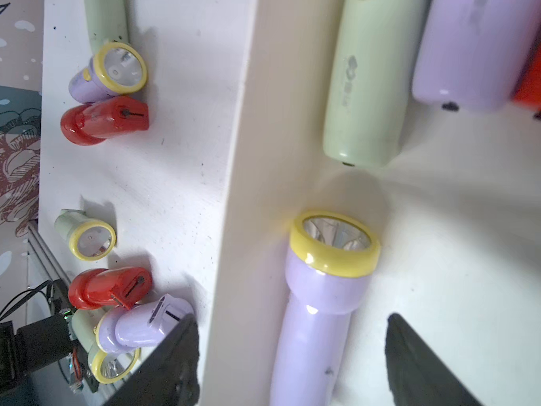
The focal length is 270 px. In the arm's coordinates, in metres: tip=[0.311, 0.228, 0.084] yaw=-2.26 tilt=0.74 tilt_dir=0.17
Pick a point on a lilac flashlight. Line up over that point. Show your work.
Lilac flashlight: at (309, 311)
Where the gripper would land: (334, 294)
Error right in the image ≈ -0.016 m
Error up in the image ≈ -0.013 m
Image right, in the arm's axes = (cos(yaw), sin(yaw)) = (cos(-2.26), sin(-2.26)) = (-0.636, -0.772)
Image up, in the arm's axes = (-sin(yaw), cos(yaw)) = (0.772, -0.636)
Move = error right * image right + error up * image up = -0.016 * (-0.636, -0.772) + (-0.013) * (0.772, -0.636) = (0.000, 0.021) m
Goal = tip + move = (0.311, 0.228) + (0.000, 0.021) = (0.311, 0.249) m
Length of the move = sqrt(0.000^2 + 0.021^2) = 0.021 m
Lined up to begin with (within 0.02 m)? 0.021 >= 0.02, so no
